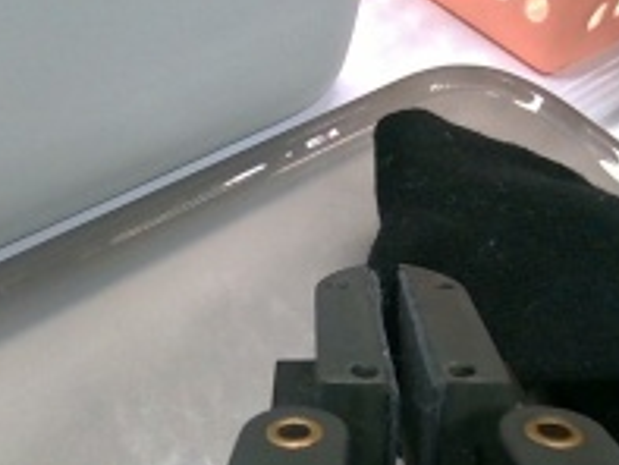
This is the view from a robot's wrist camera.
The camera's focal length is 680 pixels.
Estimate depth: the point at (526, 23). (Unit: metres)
0.233 m.
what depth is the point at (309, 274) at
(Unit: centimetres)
17.3 cm.
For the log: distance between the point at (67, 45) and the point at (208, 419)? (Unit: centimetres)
8.2 cm.
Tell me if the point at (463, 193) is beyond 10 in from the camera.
No.
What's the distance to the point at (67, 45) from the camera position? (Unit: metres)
0.137 m.
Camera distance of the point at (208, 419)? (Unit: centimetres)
14.4 cm.
